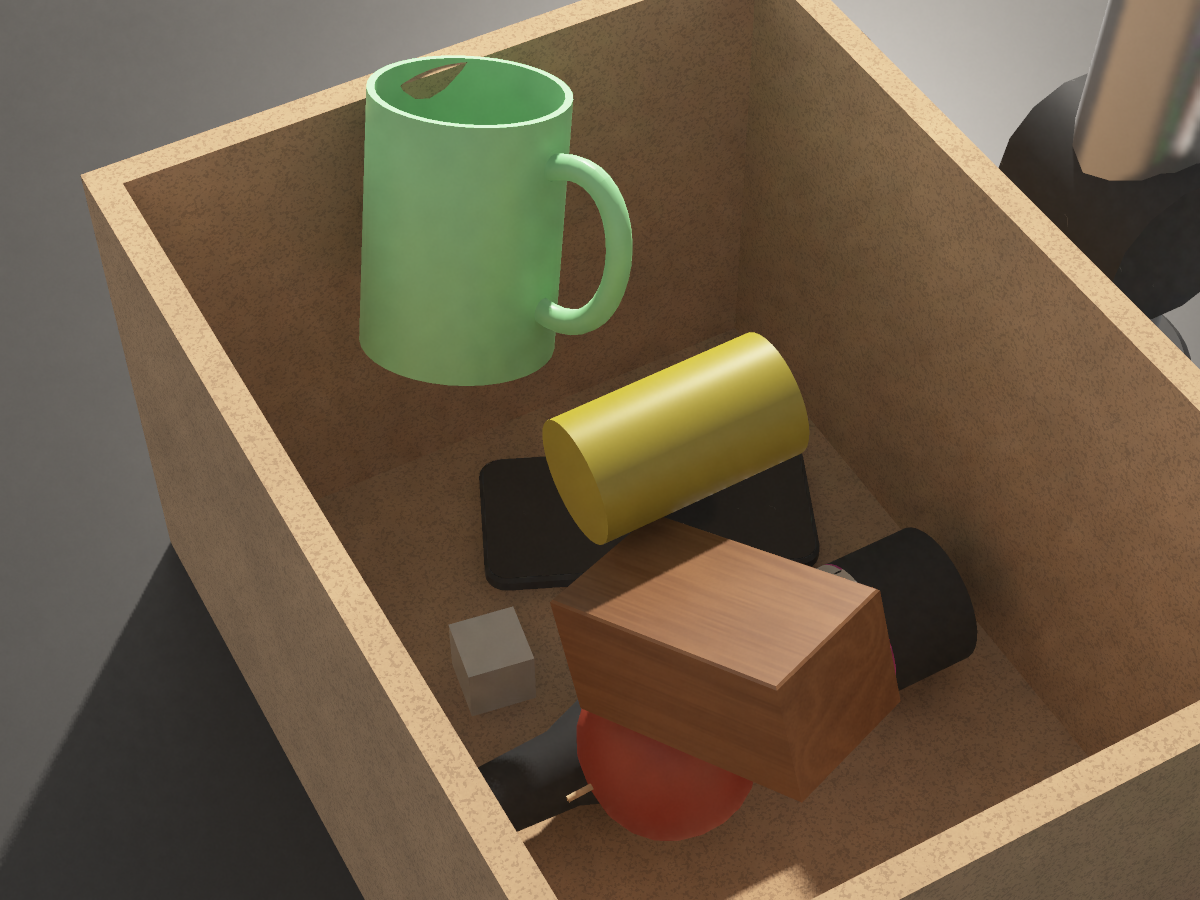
Could you check which is nearer to the camera, the surface at [996, 143] or the mug at [475, 223]?
the mug at [475, 223]
How far does the block at [729, 654] lie from the point of view of this shot?
71.8 centimeters
What's the depth to the cylinder at [676, 437]?
76.4 centimeters
